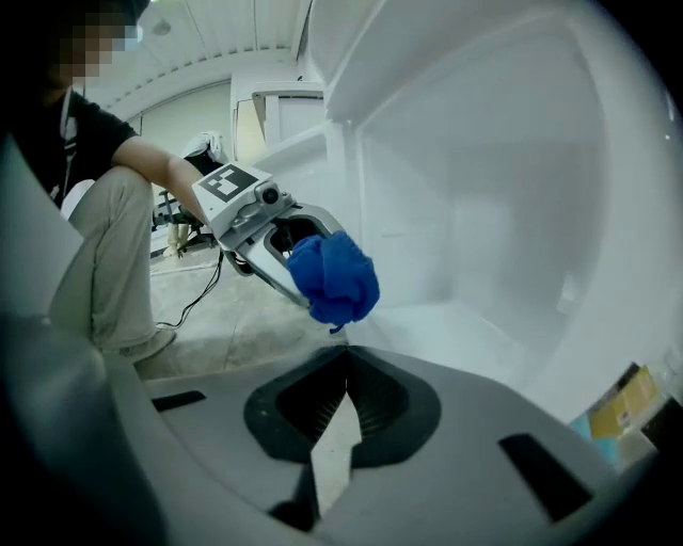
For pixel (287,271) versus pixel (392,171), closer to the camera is pixel (287,271).
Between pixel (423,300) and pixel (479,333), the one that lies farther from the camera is pixel (423,300).
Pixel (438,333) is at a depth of 0.218 m.
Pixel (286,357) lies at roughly 0.284 m from the camera.
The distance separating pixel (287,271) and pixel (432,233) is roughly 0.239 m.
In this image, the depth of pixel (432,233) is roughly 0.250 m.
